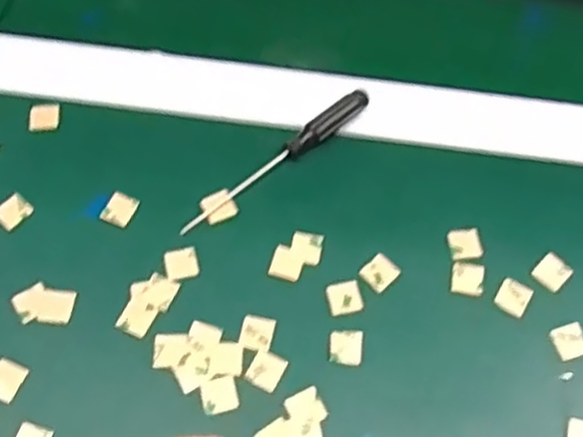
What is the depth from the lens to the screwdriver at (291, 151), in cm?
39.6
